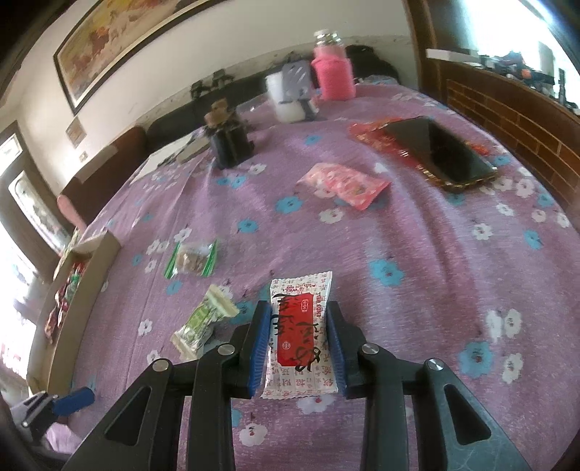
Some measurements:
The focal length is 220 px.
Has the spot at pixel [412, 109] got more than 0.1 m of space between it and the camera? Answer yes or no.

yes

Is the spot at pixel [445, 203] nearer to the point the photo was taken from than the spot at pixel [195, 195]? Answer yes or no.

yes

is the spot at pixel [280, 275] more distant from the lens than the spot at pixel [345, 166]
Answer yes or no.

no

